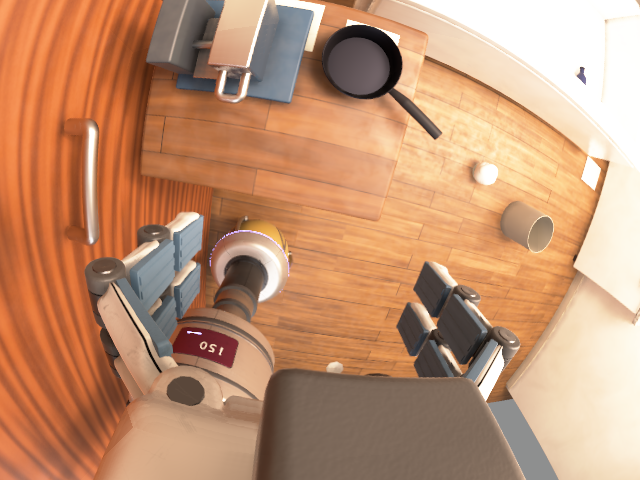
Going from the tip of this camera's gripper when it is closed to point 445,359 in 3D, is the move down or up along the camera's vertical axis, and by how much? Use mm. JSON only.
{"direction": "down", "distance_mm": 36}

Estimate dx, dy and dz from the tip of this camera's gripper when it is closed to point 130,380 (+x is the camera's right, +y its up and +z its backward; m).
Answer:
(-0.058, -0.027, 0.079)

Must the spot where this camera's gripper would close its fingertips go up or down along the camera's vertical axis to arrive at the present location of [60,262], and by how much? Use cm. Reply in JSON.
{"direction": "down", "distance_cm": 2.3}

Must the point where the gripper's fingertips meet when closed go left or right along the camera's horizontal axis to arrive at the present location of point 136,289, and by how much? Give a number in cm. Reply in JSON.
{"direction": "left", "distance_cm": 5.5}

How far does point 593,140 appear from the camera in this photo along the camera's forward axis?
98.9cm

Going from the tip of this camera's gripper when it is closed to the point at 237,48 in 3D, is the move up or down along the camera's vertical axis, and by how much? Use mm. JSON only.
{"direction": "up", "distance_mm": 295}

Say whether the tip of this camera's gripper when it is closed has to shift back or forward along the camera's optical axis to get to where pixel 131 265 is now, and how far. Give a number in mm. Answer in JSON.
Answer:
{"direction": "back", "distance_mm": 67}

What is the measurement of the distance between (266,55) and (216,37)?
118 millimetres

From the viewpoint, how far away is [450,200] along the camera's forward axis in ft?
4.858

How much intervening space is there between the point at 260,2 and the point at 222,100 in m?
0.169

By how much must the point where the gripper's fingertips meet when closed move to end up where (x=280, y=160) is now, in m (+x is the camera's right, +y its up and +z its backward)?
(-0.073, 0.179, -0.384)

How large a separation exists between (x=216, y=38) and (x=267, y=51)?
118mm

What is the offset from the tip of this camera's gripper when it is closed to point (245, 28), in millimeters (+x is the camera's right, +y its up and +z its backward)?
(-102, 325, -160)

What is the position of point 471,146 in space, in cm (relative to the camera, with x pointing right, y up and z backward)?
(86.6, 53.4, -135.9)

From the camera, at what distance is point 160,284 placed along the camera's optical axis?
0.094 m

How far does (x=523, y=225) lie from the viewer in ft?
4.350

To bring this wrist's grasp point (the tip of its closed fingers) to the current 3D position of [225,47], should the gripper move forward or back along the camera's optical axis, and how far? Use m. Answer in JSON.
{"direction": "forward", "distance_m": 0.169}

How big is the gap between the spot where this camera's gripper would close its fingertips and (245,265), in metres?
0.982

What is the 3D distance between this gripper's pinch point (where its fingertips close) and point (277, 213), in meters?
1.355

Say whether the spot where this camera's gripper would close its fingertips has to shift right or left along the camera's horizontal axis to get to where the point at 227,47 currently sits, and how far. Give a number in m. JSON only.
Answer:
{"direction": "left", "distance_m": 0.128}
